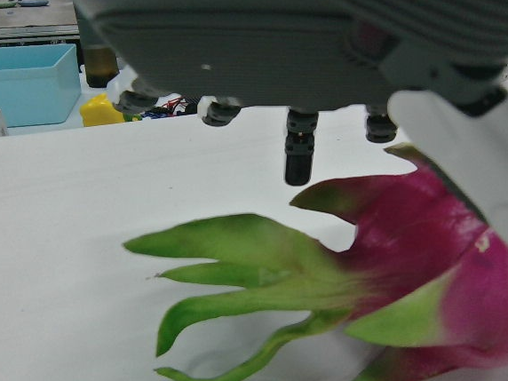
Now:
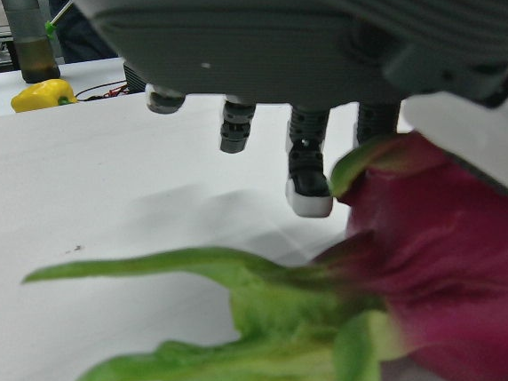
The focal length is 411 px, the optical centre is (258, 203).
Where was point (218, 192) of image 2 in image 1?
hidden
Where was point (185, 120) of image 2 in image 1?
[244, 146]
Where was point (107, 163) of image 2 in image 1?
[176, 189]
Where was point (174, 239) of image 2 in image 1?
hidden
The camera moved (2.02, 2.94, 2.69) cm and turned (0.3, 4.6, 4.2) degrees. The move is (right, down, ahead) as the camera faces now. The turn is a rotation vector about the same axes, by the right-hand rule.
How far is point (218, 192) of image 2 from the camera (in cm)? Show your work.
Same point in image 1: hidden, so can't triangulate
Depth ≈ 30.0 cm
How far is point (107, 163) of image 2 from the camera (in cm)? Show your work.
Same point in image 1: (176, 189)
Lens distortion: small
With the camera's turn undone = (176, 189) rotated by (-0.3, -4.6, -4.2) degrees = (140, 198)
Shift in y = 198 - 163 = 35 px
Pixels from centre = 198 - 203 = -5 px
Depth = (focal length · move down - pixels from centre · move ahead) / shift = (411 · 2.94 - (-5) · 2.69) / 35 = (1208.34 - (-13.45)) / 35 = 1221.79 / 35 = 34.9 cm
